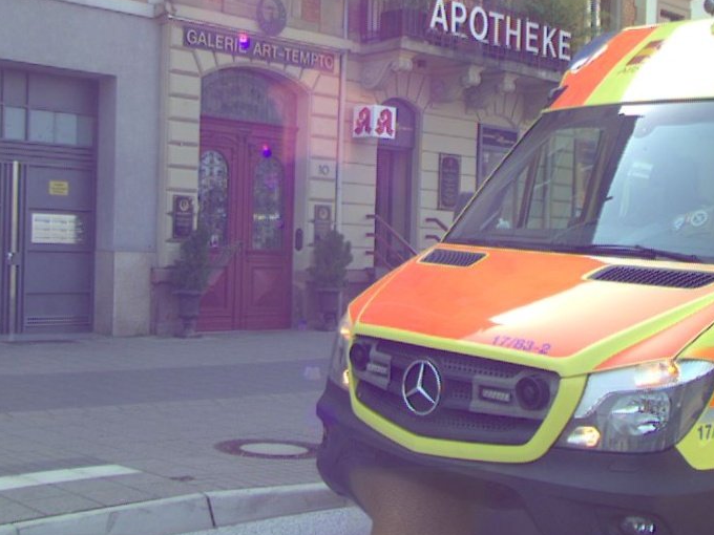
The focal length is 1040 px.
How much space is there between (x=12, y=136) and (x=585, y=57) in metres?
10.0

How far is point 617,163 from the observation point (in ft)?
19.8

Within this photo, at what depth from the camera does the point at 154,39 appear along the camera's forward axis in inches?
585

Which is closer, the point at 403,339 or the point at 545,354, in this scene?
the point at 545,354

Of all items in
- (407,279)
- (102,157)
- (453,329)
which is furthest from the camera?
(102,157)

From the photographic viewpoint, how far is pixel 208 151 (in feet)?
51.6

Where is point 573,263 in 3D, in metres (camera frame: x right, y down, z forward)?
(0.86, -0.02, 4.26)

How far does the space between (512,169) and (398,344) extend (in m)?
1.47

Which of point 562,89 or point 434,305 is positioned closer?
point 434,305

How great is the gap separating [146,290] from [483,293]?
11.2m

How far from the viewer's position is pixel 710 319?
12.2 ft

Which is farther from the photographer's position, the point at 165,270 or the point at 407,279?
the point at 165,270

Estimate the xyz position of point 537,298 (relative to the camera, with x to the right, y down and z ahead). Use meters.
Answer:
(0.68, 0.11, 4.02)

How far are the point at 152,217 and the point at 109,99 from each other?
1745mm

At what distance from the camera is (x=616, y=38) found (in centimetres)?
582

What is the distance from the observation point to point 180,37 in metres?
14.9

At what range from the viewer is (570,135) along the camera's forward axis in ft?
17.1

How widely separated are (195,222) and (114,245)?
130 centimetres

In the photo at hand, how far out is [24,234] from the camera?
14067mm

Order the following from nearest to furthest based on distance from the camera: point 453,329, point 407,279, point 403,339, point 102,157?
1. point 453,329
2. point 403,339
3. point 407,279
4. point 102,157

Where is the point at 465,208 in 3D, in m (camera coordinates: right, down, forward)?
(0.54, -0.29, 5.33)

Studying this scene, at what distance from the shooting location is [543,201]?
4.74 m

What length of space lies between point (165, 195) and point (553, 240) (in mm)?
11058
